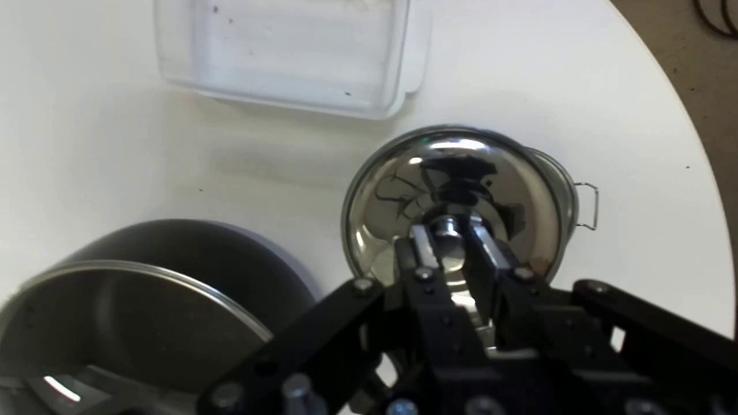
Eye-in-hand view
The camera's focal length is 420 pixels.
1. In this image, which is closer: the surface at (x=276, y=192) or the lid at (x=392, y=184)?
The lid at (x=392, y=184)
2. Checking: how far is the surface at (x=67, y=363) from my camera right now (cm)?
Approximately 36.7 cm
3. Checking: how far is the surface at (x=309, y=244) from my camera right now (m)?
Approximately 0.363 m
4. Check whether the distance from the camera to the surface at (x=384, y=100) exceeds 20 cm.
Yep
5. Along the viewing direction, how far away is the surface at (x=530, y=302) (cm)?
Approximately 11.4 cm
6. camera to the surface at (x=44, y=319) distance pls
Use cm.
Approximately 33.4 cm
